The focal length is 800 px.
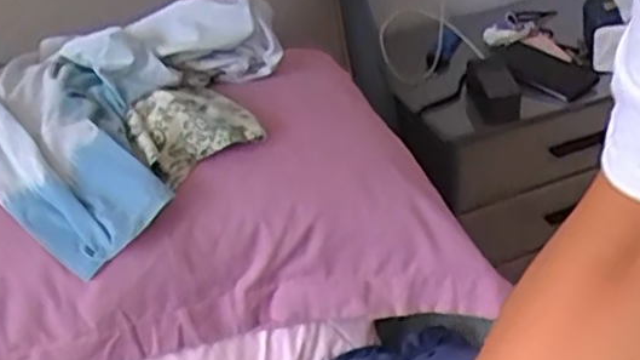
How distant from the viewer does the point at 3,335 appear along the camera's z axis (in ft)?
2.263

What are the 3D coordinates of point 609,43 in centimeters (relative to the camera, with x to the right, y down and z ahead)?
(46.6, -22.1, 130.0)

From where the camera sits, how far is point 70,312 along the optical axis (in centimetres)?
69.8

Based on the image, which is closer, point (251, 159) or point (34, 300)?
point (34, 300)

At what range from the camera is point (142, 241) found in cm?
70.3

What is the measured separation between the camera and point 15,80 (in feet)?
2.644

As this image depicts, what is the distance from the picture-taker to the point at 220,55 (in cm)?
86.7

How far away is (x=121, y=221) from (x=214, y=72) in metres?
0.254

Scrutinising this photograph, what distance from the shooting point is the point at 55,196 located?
72.2 centimetres

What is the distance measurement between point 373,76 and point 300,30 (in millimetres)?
211

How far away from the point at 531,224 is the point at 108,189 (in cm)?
86.8

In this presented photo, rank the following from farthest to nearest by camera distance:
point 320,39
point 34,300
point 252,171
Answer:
point 320,39
point 252,171
point 34,300

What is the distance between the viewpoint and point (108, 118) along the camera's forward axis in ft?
2.482

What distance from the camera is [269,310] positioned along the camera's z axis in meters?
0.796

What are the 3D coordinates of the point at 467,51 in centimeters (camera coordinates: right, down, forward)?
(26.3, -22.9, 142.8)

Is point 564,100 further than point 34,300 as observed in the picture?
Yes

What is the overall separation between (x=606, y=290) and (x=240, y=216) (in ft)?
1.383

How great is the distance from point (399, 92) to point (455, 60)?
151mm

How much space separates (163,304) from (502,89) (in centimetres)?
67.2

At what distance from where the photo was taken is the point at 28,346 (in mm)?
706

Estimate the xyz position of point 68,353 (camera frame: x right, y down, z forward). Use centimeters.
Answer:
(-22.8, 15.6, 71.4)

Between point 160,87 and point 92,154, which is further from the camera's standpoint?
point 160,87

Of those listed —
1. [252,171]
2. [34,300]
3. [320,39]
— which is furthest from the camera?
[320,39]
